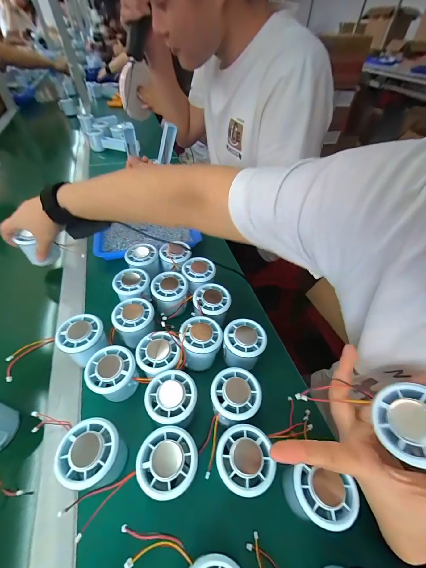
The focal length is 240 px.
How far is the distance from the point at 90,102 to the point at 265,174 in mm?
1787

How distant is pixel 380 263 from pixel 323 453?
0.154 meters

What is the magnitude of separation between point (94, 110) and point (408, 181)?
191.6 centimetres

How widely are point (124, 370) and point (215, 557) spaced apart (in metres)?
0.185

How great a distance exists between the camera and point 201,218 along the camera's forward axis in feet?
1.020

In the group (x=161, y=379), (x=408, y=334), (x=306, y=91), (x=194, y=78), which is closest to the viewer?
(x=408, y=334)

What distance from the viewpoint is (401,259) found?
17.5 cm

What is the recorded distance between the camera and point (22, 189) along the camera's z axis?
4.429 feet

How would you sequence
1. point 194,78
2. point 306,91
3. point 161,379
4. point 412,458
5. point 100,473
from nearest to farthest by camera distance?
point 412,458, point 100,473, point 161,379, point 306,91, point 194,78

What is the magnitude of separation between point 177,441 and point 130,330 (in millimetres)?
149

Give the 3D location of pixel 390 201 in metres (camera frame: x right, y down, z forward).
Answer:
(0.122, -0.057, 0.166)

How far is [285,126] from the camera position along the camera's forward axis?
41.4 cm

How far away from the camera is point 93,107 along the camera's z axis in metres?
1.515

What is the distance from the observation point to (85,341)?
0.315 m

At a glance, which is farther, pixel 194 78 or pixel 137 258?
pixel 194 78

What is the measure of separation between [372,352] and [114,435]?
0.275 m

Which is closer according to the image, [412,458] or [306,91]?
[412,458]

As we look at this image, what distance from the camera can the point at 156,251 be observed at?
1.438 ft

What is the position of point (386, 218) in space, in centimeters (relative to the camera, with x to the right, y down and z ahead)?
(12.3, -4.7, 17.2)

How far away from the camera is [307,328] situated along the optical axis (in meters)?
0.964

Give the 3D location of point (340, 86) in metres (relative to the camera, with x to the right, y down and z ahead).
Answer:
(0.576, -0.894, 1.094)

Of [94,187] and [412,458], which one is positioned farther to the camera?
[94,187]

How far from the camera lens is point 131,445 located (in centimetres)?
28.8
